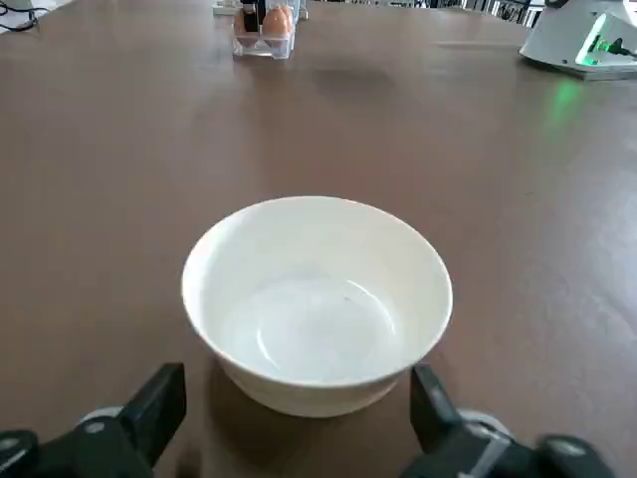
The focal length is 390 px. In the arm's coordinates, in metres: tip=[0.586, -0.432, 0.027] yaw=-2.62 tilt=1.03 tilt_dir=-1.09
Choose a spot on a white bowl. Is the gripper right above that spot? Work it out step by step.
White bowl: at (317, 296)
Where the gripper would land: (298, 402)
Error right in the image ~ 0.006 m
Error up in the image ~ 0.054 m
Image right, in the arm's axes = (cos(yaw), sin(yaw)) = (cos(-2.62), sin(-2.62)) = (-0.867, -0.498)
Image up, in the arm's axes = (-sin(yaw), cos(yaw)) = (0.498, -0.867)
Move = error right * image right + error up * image up = 0.006 * (-0.867, -0.498) + 0.054 * (0.498, -0.867) = (0.022, -0.050) m
New position = tip + move = (0.586, -0.432) + (0.022, -0.050) = (0.608, -0.482) m
Length of the move = sqrt(0.022**2 + (-0.050)**2) = 0.055 m
Lined up (within 0.02 m)? 0.055 >= 0.02, so no
